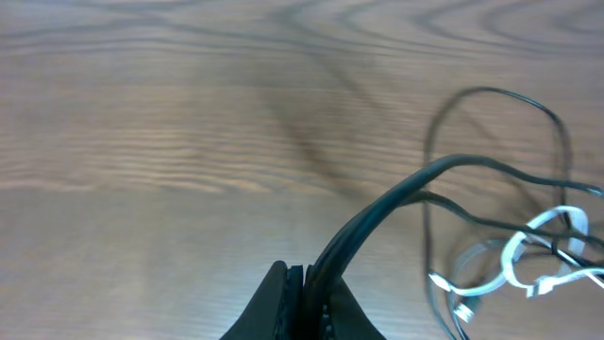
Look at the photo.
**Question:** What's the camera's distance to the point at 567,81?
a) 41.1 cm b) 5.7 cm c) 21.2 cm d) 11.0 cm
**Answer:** a)

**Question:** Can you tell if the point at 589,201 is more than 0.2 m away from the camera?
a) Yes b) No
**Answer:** a)

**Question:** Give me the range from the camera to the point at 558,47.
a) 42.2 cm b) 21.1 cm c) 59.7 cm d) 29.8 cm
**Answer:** a)

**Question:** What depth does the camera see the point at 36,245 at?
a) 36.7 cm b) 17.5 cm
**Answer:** a)

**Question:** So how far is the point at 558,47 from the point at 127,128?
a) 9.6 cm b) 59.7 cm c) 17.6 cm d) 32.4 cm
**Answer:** b)

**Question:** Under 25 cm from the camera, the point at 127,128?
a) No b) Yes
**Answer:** a)

